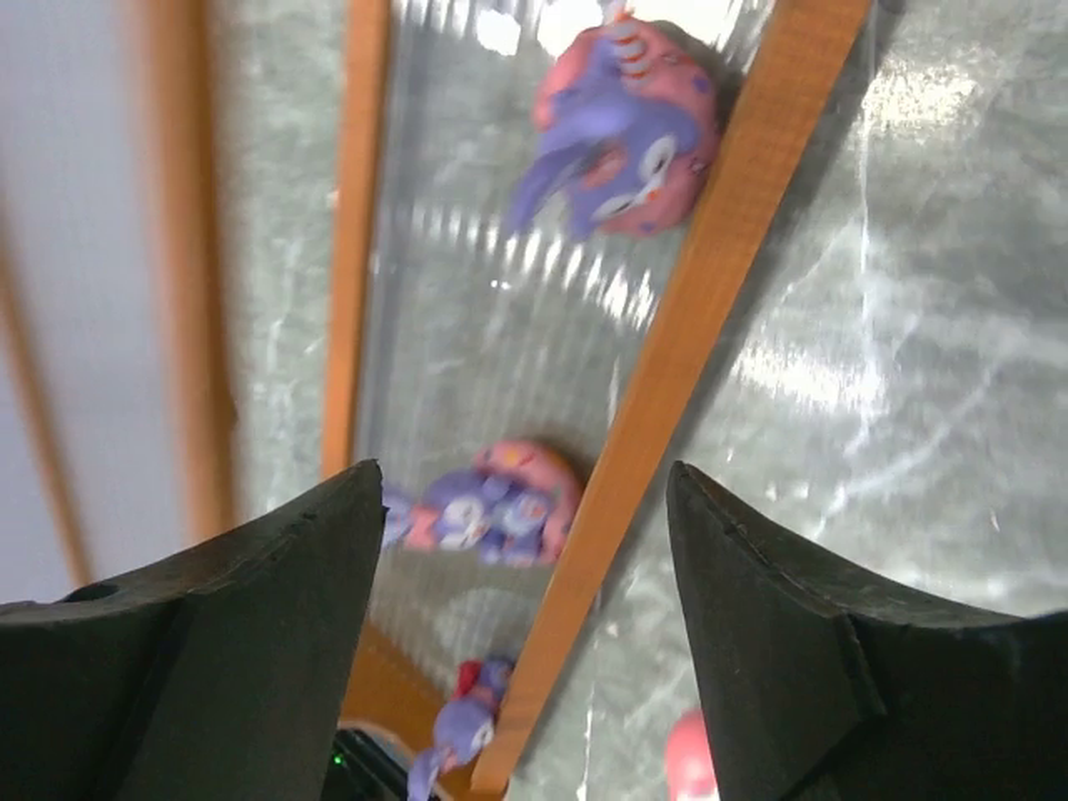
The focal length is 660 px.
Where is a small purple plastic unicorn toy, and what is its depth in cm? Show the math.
Position in the image: (464, 721)
Opposite edges: (437, 718), (488, 743)
Size in the image = sqrt((488 - 437)^2 + (743 - 718)^2) = 57 px
Real size: about 3.1 cm
Distance = focal length * real size / size in the image = 660 * 3.1 / 57 = 35.9 cm
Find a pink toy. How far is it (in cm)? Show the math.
Position in the image: (509, 508)
Opposite edges: (474, 547), (488, 448)
Size in the image = sqrt((488 - 474)^2 + (547 - 448)^2) = 100 px
Real size: about 4.4 cm
Distance = focal length * real size / size in the image = 660 * 4.4 / 100 = 29.0 cm
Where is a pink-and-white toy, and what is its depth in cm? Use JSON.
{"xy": [624, 107], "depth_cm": 16.4}
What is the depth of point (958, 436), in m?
0.189
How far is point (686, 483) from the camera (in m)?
0.129
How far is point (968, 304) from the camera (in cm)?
17.6
